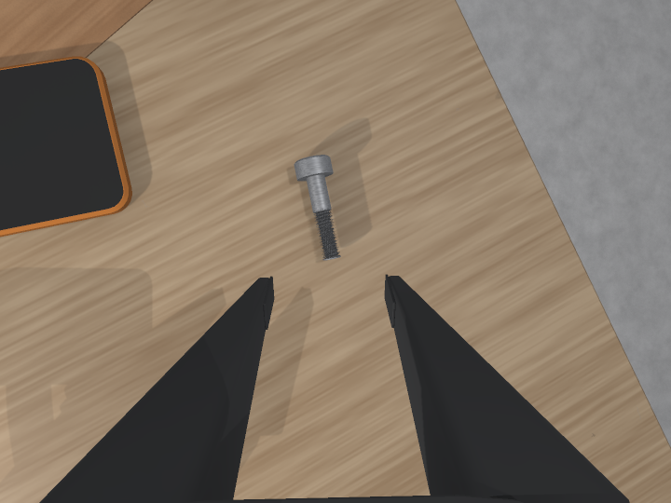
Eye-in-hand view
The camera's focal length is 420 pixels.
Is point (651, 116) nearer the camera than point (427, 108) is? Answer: nope
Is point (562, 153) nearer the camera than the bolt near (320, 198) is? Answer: nope
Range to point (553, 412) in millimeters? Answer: 246
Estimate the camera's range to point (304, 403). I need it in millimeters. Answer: 227
